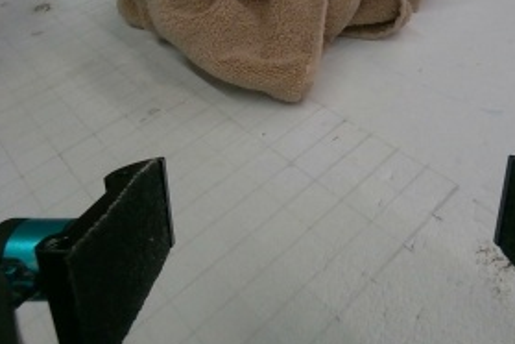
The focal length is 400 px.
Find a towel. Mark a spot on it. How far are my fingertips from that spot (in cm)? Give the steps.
Where the fingertips would meet: at (322, 185), depth ≈ 11.2 cm
Towel: at (270, 4), depth ≈ 27.8 cm
Ahead = object depth - fingertip depth = 27.8 - 11.2 = 16.6 cm
Right of the fingertips ≈ -2.3 cm
Down from the fingertips ≈ -11.6 cm
Distance = √(ahead² + right² + down²) = √(16.6² + (-2.3)² + (-11.6)²) = 20.4 cm
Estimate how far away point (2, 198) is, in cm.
23.3
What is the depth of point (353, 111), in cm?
25.6
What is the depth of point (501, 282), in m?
0.173
